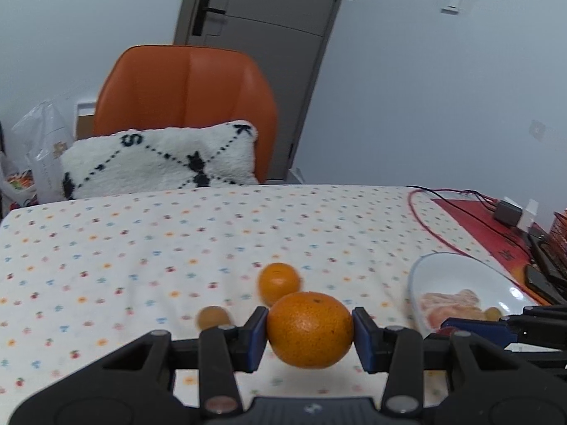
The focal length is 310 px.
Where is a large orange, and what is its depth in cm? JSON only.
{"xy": [310, 329], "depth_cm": 13.1}
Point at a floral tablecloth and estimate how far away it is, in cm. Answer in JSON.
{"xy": [108, 263], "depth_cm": 25.2}
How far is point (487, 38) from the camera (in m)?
0.809
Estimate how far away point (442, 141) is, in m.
1.081
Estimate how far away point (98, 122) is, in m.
0.520
